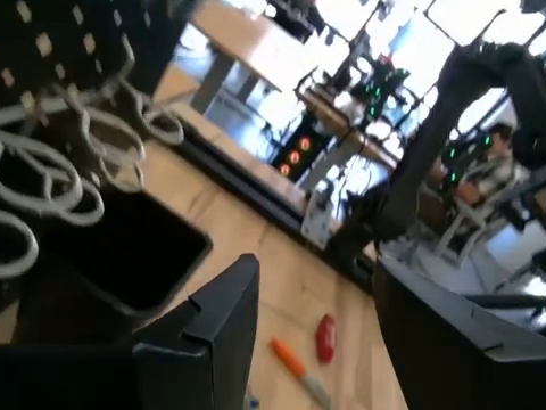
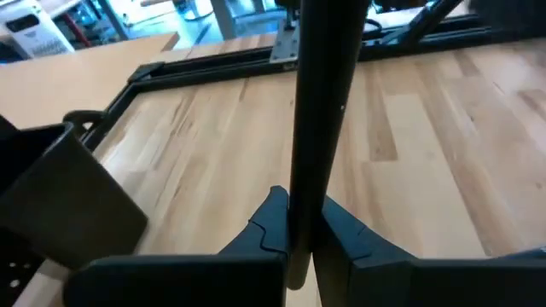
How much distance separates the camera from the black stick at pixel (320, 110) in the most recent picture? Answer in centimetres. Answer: 6 cm
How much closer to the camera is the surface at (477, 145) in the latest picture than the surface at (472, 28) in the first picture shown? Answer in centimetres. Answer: 291 cm
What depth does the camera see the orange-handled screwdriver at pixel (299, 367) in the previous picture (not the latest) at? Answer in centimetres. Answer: 41 cm
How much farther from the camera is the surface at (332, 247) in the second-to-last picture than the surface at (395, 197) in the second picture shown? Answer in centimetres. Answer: 34 cm
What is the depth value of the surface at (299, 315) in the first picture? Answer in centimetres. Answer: 49 cm
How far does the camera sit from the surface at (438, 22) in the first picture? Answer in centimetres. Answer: 323 cm
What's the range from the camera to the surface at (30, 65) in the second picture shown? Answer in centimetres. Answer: 90 cm
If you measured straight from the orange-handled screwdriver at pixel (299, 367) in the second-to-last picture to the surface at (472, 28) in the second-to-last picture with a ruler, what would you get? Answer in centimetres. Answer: 372 cm
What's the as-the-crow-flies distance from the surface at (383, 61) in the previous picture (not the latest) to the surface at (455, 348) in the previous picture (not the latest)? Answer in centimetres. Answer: 249 cm
